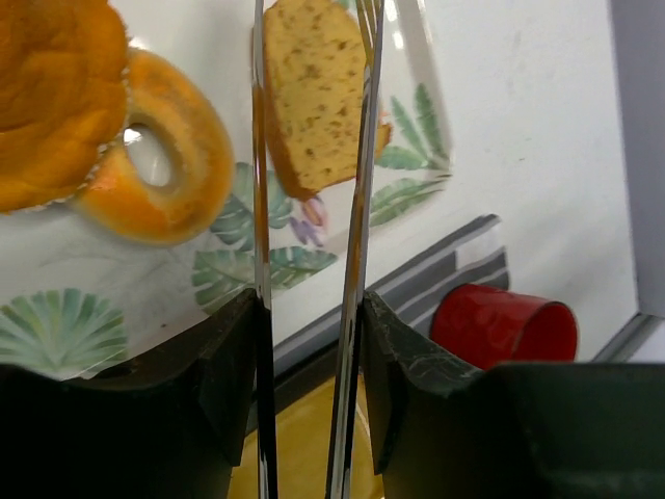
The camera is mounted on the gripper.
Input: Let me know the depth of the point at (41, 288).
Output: roughly 20.9 centimetres
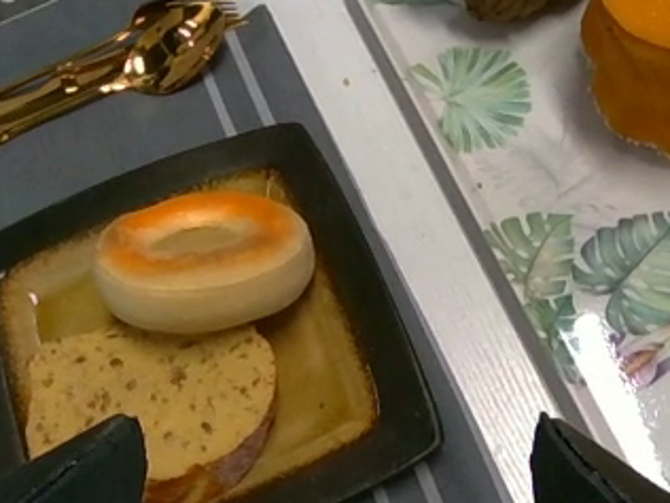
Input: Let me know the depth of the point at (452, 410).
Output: roughly 36.1 centimetres
